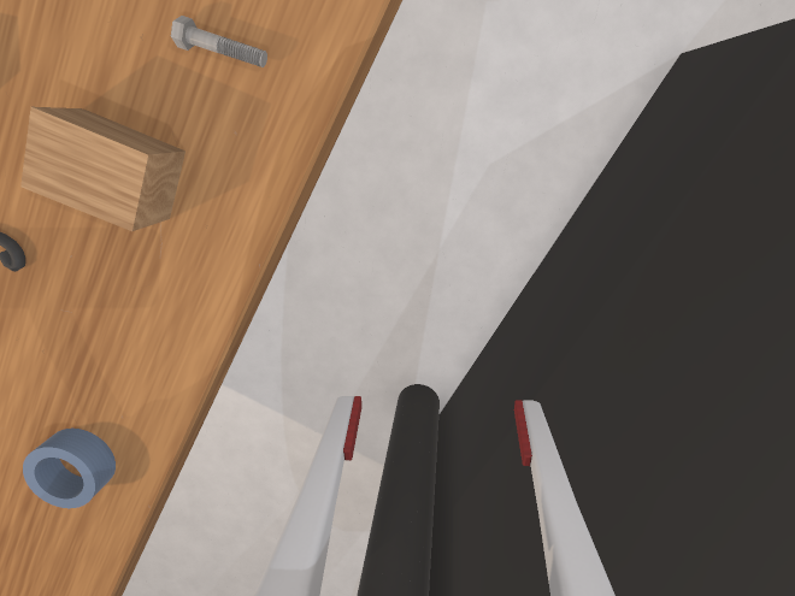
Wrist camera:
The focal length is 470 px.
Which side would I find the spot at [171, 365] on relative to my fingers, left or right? left
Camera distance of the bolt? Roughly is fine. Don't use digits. twenty-two centimetres
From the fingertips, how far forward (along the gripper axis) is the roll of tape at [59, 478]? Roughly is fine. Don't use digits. seven centimetres
